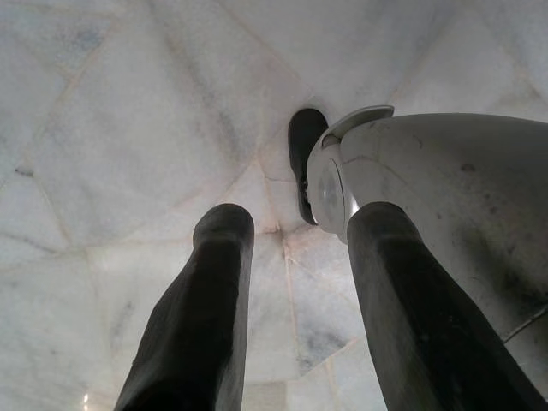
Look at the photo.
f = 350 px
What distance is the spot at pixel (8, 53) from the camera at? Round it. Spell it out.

Fifty-four centimetres.

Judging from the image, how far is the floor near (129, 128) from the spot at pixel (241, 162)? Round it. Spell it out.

Nineteen centimetres.

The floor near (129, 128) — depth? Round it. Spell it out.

Fifty-seven centimetres.

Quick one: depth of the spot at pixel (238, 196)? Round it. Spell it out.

Sixty centimetres.

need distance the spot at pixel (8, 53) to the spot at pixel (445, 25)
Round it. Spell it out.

Sixty-eight centimetres.

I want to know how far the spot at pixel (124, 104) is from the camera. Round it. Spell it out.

Fifty-six centimetres.

